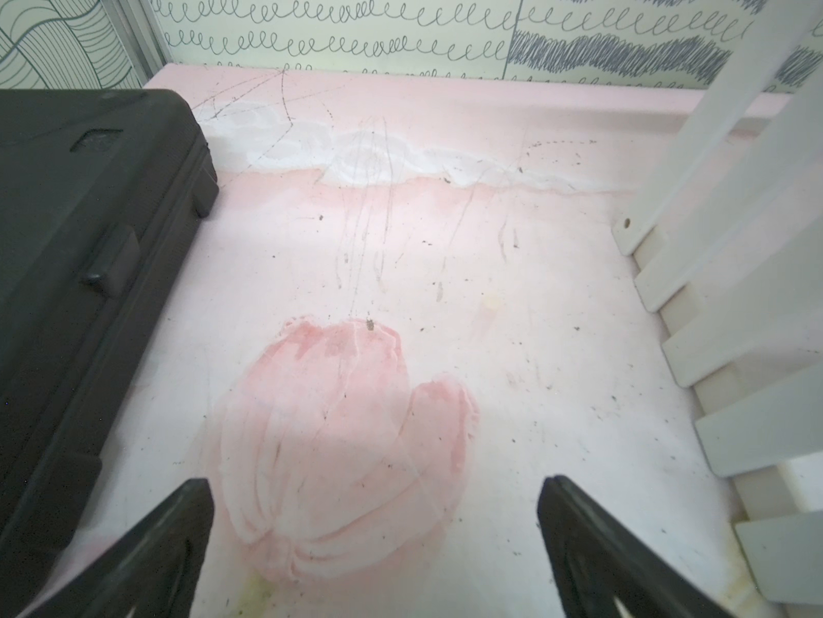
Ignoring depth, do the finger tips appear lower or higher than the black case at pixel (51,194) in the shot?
Lower.
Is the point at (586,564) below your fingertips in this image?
Yes.
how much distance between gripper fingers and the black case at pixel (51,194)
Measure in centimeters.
17.3cm.
